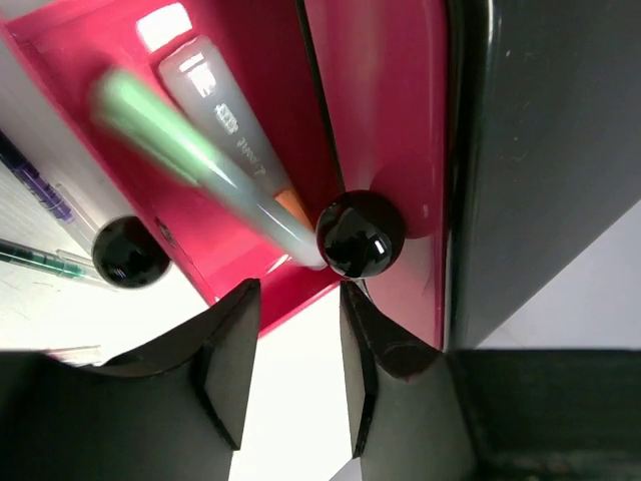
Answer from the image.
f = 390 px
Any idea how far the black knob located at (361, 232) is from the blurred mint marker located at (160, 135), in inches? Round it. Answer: The distance is about 3 in.
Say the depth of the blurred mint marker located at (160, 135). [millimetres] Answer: It's about 140 mm away.
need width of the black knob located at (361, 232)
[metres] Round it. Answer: Close to 0.03 m.
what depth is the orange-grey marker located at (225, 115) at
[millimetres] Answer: Looks like 159 mm.
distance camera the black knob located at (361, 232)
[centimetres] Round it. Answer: About 13 cm.
